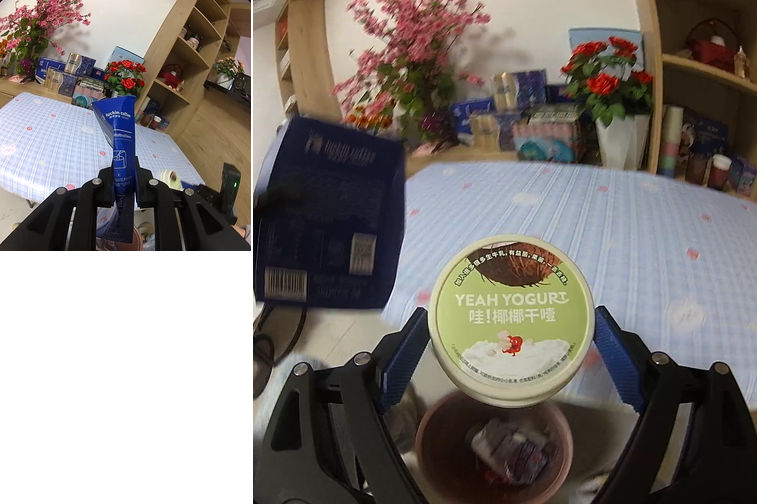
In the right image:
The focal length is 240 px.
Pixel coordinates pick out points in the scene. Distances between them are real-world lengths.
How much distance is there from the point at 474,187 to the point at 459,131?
0.639 metres

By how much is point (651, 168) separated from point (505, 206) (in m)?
0.437

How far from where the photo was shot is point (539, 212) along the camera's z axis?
484 mm

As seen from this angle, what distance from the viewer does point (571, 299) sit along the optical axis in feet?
0.358

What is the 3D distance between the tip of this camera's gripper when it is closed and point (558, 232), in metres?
0.317

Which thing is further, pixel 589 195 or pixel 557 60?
pixel 557 60

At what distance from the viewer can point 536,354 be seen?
0.318 ft

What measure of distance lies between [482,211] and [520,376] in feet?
1.489

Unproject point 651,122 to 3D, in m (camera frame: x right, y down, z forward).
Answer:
(0.419, -0.373, 0.517)

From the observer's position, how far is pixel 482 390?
90 millimetres

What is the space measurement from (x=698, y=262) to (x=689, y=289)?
7.4 centimetres

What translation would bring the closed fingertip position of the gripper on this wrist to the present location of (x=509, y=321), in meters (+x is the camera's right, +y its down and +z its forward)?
(-0.003, -0.003, -0.025)

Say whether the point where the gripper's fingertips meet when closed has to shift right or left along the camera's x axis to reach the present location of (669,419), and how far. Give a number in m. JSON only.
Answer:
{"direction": "right", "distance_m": 0.039}

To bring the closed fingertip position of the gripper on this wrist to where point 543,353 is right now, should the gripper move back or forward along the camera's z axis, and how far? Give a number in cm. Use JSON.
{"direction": "back", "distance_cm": 3.3}

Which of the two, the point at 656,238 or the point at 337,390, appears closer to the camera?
the point at 337,390

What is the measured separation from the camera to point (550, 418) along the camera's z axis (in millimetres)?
336

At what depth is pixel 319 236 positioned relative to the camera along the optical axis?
139 millimetres

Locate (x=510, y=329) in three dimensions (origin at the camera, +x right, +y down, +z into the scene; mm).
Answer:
(2, 34, 103)

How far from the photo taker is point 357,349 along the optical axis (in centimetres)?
81.8

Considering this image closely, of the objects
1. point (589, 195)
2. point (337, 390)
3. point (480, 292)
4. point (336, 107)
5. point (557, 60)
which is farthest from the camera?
point (336, 107)

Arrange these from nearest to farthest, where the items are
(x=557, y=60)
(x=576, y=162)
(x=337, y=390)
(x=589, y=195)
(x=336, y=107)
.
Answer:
(x=337, y=390)
(x=589, y=195)
(x=576, y=162)
(x=557, y=60)
(x=336, y=107)

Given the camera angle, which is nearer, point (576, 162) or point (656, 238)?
point (656, 238)

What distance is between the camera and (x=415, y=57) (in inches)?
27.67

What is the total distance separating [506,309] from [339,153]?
173 mm

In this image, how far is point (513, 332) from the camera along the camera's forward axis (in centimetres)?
10.2

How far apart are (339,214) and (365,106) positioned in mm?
1366

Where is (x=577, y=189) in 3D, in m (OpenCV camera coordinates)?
(0.172, -0.147, 0.538)
